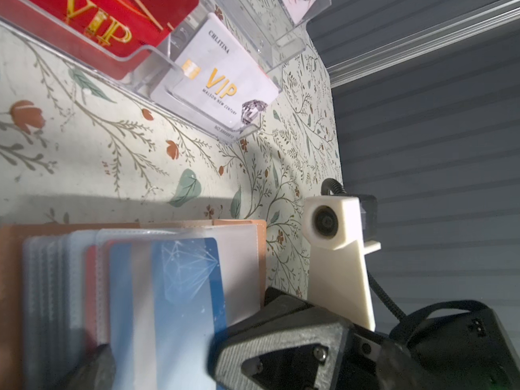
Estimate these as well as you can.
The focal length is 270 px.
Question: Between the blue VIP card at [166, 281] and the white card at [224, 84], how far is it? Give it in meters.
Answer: About 0.12 meters apart.

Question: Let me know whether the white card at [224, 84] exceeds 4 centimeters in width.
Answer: Yes.

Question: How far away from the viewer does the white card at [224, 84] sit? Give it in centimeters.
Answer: Looks like 18 centimeters.

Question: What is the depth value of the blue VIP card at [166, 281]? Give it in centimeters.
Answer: Close to 11 centimeters.

